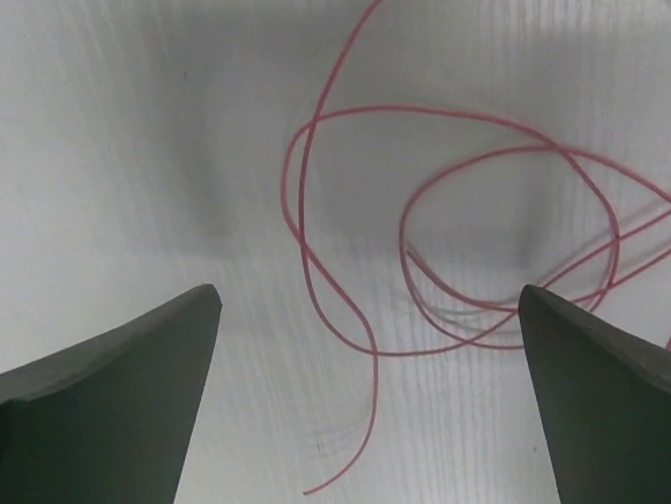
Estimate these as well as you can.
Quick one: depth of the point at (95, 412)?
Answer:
3.5 in.
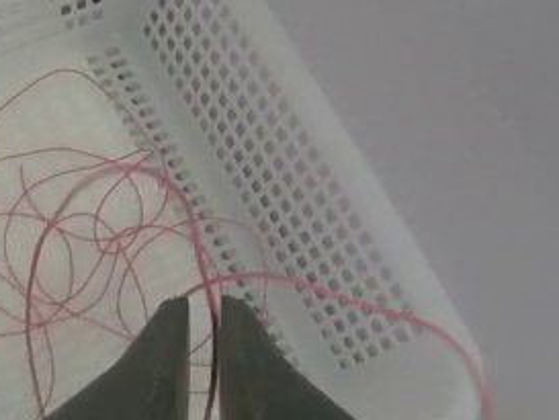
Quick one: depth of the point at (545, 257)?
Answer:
13.3 in.
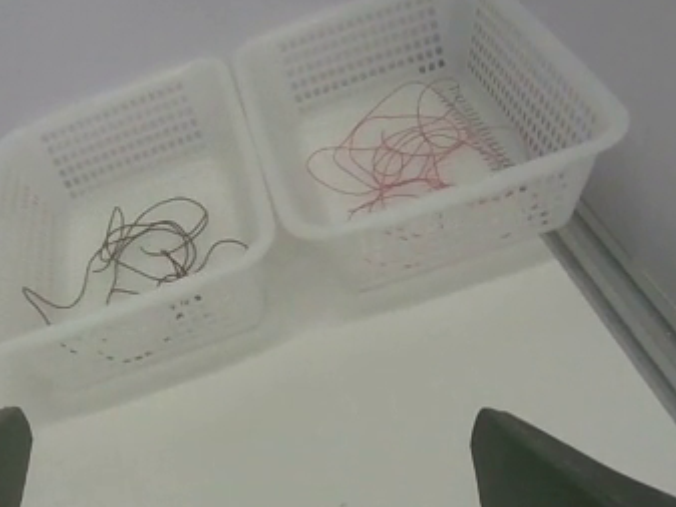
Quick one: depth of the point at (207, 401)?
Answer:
24.5 in.
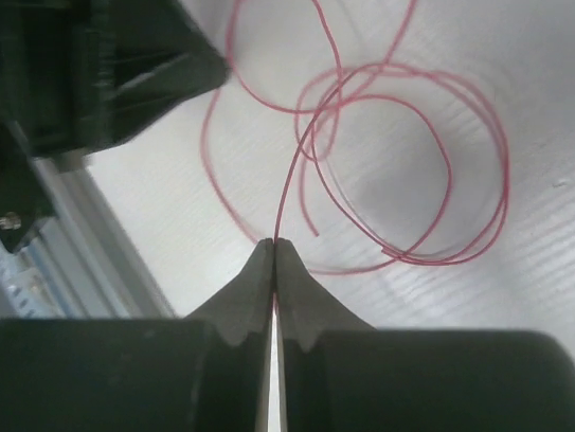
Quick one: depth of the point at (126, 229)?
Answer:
10.4 in.
